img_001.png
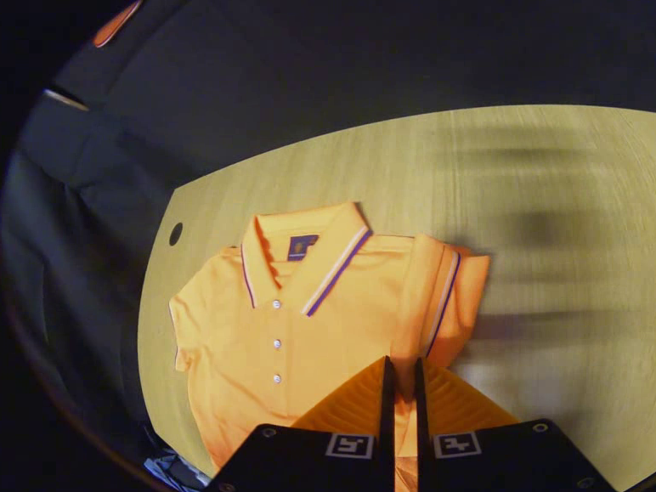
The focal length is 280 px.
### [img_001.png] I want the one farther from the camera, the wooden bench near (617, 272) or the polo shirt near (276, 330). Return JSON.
{"answer": "polo shirt"}

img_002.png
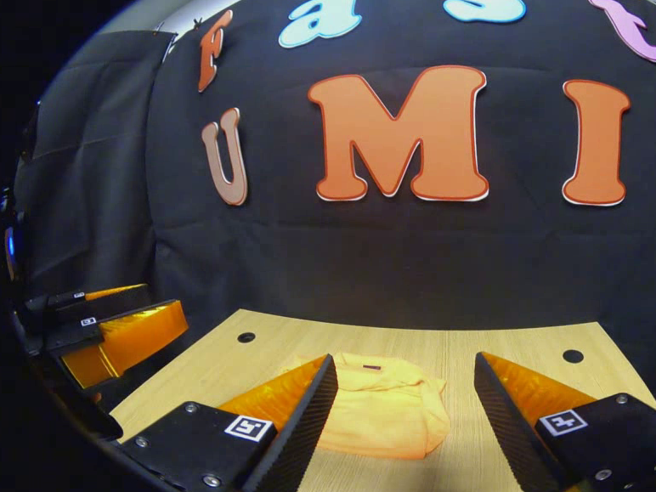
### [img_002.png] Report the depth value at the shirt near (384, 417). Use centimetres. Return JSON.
{"answer_cm": 35.0}

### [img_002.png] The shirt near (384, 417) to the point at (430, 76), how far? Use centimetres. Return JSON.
{"answer_cm": 66.6}

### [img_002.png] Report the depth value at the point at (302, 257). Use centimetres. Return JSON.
{"answer_cm": 65.8}

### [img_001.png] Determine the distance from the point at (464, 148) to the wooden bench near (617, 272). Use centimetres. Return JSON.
{"answer_cm": 18.9}

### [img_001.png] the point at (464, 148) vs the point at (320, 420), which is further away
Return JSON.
{"answer": "point at (464, 148)"}

